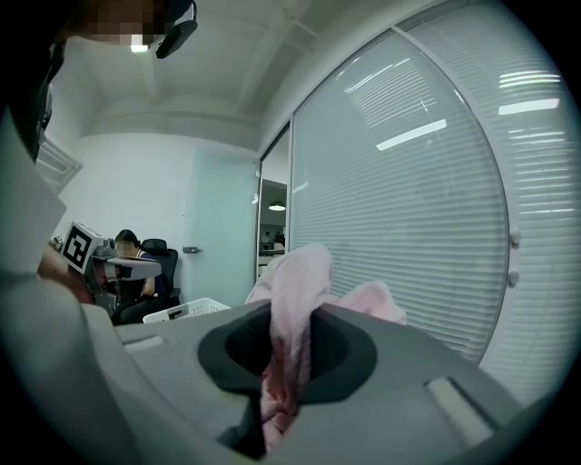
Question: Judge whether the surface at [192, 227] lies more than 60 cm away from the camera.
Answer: yep

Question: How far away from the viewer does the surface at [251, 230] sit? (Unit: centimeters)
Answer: ~185.6 cm

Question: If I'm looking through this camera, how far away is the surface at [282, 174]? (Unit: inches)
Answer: ~93.4 in

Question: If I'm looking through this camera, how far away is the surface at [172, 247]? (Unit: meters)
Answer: ~1.353 m

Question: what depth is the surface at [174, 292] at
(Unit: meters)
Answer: ~1.046 m

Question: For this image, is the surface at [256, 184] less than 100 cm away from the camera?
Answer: nope

